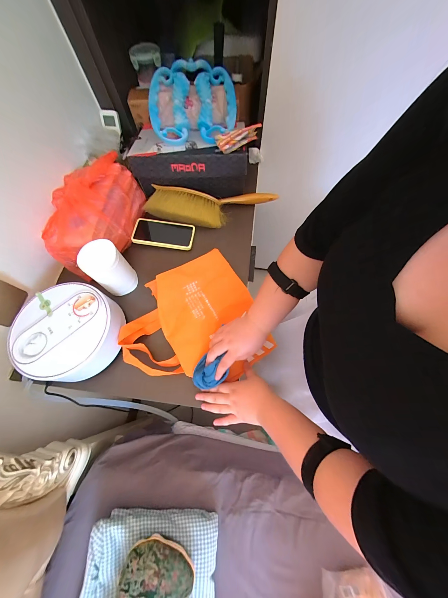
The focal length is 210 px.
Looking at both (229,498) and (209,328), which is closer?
(209,328)

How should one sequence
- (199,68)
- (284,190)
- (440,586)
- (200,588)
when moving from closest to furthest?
(440,586)
(200,588)
(199,68)
(284,190)

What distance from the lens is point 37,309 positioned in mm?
446

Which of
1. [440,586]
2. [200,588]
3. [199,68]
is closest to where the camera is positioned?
[440,586]

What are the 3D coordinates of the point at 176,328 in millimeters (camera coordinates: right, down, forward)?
(-108, 68, 485)

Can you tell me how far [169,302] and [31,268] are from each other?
715 mm

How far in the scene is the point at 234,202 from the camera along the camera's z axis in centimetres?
64.7

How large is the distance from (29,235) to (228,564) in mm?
1176

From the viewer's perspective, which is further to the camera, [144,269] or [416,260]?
[144,269]

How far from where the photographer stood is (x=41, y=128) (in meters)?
0.61

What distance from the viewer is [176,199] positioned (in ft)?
1.96

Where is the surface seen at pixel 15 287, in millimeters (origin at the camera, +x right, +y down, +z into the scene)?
(-456, -25, 464)

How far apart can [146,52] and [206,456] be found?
1.23m

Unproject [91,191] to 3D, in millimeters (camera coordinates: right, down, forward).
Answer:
(-309, -250, 496)

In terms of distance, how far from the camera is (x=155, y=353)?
532 millimetres

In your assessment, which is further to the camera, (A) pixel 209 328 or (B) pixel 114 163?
(B) pixel 114 163

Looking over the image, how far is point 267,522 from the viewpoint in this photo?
0.55 m

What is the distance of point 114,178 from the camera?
0.56 meters

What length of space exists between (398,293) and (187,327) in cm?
39.2

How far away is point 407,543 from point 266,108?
0.87m

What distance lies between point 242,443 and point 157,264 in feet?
2.13

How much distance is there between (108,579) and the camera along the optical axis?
0.46m

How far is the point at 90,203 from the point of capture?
1.627 ft
